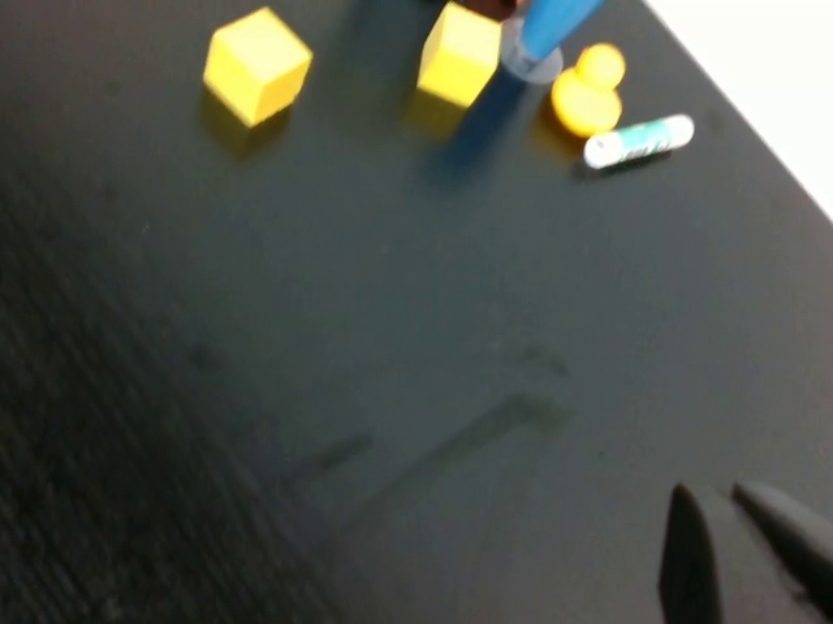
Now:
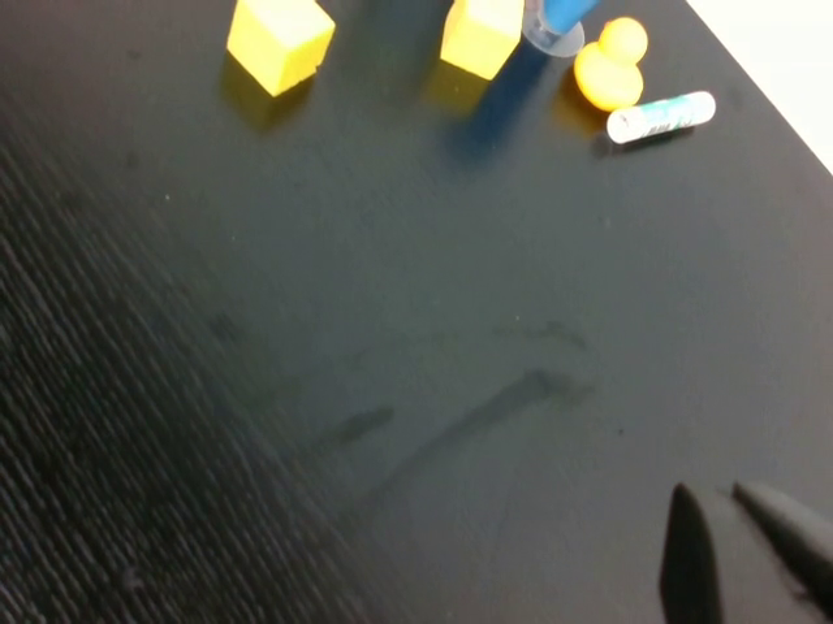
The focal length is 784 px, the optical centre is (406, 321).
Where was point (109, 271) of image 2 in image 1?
[89, 302]
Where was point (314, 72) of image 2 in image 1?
[291, 102]
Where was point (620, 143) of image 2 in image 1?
[597, 168]
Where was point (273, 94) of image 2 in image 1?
[250, 125]
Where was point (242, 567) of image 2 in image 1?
[221, 597]
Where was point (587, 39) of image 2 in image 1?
[565, 65]
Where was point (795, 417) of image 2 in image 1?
[775, 437]
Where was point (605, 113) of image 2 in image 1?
[583, 139]
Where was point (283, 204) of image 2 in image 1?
[262, 233]
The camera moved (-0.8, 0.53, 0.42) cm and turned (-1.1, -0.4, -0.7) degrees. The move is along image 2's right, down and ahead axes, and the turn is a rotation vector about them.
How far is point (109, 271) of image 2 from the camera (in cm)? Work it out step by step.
In image 1: (89, 302)
Lens distortion: small
With the camera's turn undone = (89, 302) rotated by (1.1, 0.4, 0.7) degrees = (95, 283)
Parallax in x = 95 − 109 = -14 px
Pixels from centre = 95 − 406 = -311 px
Depth = (focal length × move right − pixels from centre × move ahead) / parallax = (784 × (-0.8) − (-311) × 0.42) / (-14) = (-627.2 − (-130.62)) / (-14) = -496.58 / (-14) = 35.5 cm
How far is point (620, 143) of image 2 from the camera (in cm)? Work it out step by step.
In image 1: (597, 168)
Lens distortion: small
With the camera's turn undone = (597, 168) rotated by (1.1, 0.4, 0.7) degrees = (606, 154)
Parallax in x = 606 − 620 = -14 px
Pixels from centre = 606 − 406 = 200 px
Depth = (focal length × move right − pixels from centre × move ahead) / parallax = (784 × (-0.8) − 200 × 0.42) / (-14) = (-627.2 − 84) / (-14) = -711.2 / (-14) = 50.8 cm
